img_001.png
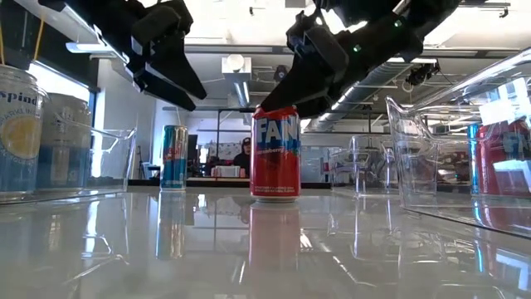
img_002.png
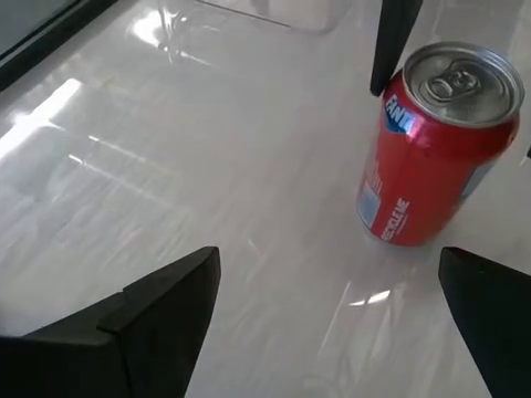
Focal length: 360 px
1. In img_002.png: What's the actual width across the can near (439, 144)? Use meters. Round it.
0.06
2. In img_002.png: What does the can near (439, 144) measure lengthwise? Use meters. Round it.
0.12
